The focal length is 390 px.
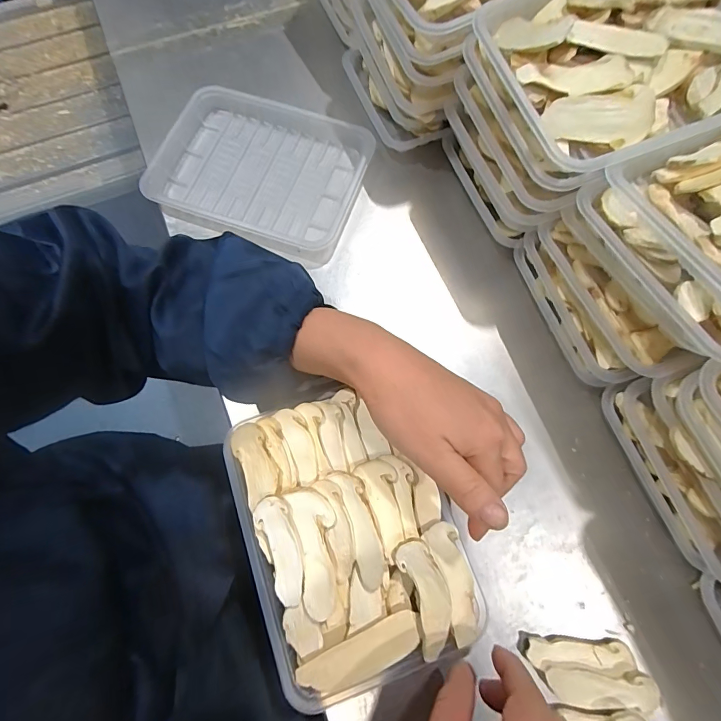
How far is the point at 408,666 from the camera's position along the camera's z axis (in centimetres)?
25.6

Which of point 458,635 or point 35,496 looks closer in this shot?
point 35,496

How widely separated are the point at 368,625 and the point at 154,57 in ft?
1.88

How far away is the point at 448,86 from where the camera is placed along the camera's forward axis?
31.8 centimetres

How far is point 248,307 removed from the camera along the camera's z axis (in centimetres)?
24.2

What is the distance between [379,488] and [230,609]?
0.877ft

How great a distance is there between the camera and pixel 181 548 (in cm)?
39.3

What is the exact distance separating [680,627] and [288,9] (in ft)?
2.21

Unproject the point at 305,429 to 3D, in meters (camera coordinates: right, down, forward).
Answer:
(-0.039, 0.047, 0.276)

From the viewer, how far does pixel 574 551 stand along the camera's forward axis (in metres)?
0.29

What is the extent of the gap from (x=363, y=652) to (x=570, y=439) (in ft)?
0.69

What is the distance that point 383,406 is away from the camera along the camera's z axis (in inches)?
8.87

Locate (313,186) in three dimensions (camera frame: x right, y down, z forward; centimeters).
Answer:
(-4.5, -16.5, 35.9)

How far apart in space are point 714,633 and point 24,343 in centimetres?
46.9

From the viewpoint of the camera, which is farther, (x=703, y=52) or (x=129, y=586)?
(x=129, y=586)

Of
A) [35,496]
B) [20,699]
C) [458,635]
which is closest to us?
[20,699]

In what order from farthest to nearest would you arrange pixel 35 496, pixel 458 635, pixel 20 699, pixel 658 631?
1. pixel 658 631
2. pixel 458 635
3. pixel 35 496
4. pixel 20 699

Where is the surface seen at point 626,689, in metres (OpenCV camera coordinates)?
(0.170, 0.210, 0.266)

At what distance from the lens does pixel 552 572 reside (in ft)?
0.95

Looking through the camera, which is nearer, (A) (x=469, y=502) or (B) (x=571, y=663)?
(A) (x=469, y=502)

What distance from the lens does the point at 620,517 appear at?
30.0 cm

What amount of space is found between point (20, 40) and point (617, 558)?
1250 mm

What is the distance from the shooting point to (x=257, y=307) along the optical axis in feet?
0.79
